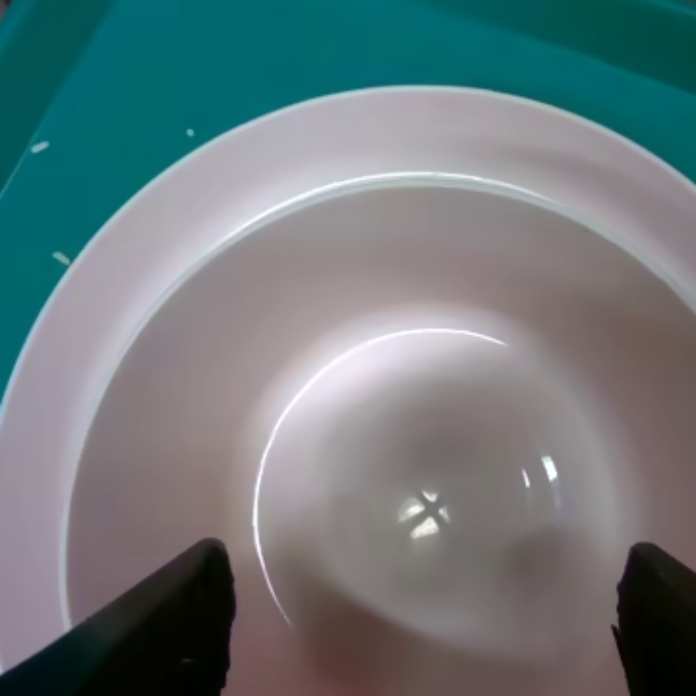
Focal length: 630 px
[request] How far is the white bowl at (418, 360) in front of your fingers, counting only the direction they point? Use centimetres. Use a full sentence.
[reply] The gripper's remaining advance to be level with the white bowl at (418, 360) is 6.8 cm.
